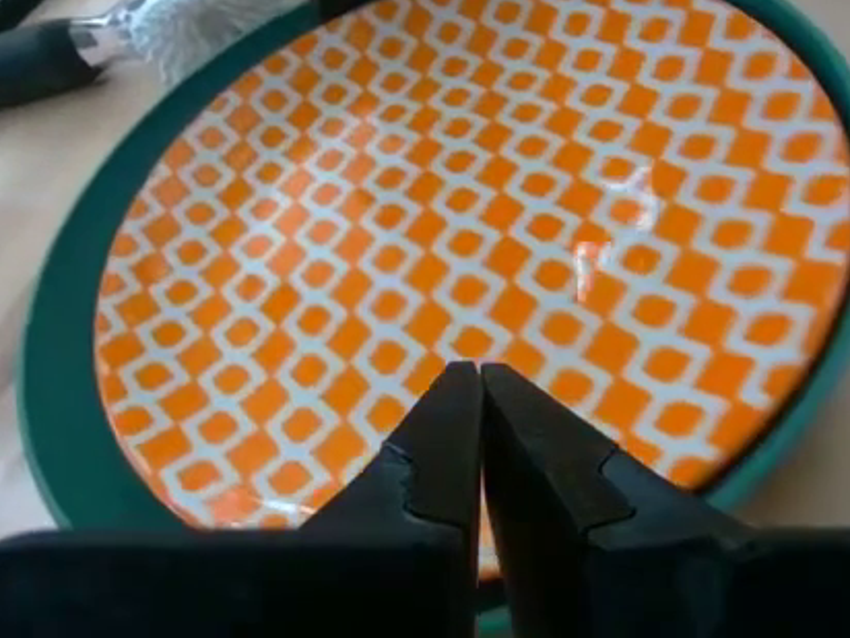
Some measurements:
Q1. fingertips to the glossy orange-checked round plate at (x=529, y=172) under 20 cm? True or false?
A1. true

